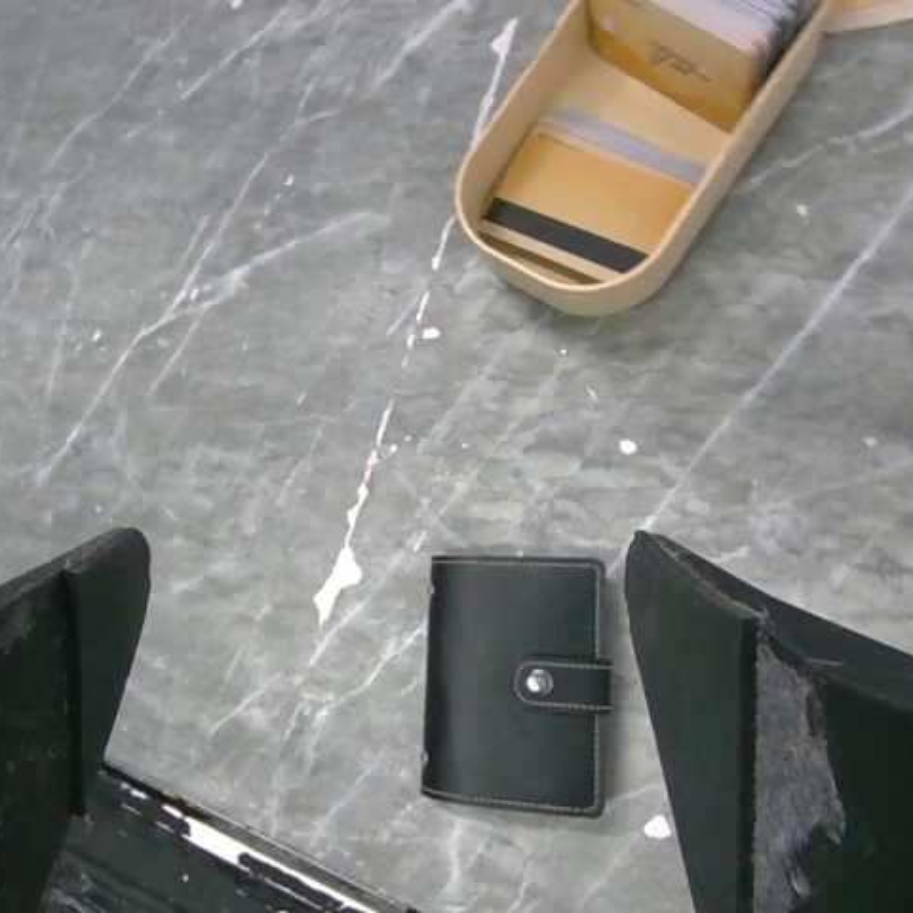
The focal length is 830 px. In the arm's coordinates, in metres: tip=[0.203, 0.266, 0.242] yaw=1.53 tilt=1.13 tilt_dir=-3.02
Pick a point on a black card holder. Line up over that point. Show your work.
Black card holder: at (516, 674)
Spot straight below the gripper: (573, 611)
Gap right in the image ≈ -0.026 m
Gap up in the image ≈ -0.026 m
Image right, in the arm's axes = (cos(yaw), sin(yaw)) = (cos(1.53), sin(1.53)) = (0.041, 0.999)
Image up, in the arm's axes = (-sin(yaw), cos(yaw)) = (-0.999, 0.041)
Move = gap right × image right + gap up × image up = -0.026 × (0.041, 0.999) + (-0.026) × (-0.999, 0.041) = (0.025, -0.027) m
Goal = tip + move = (0.203, 0.266) + (0.025, -0.027) = (0.228, 0.239) m
Length of the move = √(0.025² + (-0.027)²) = 0.037 m
Lined up already (within 0.02 m)? 0.037 ≥ 0.02, so no
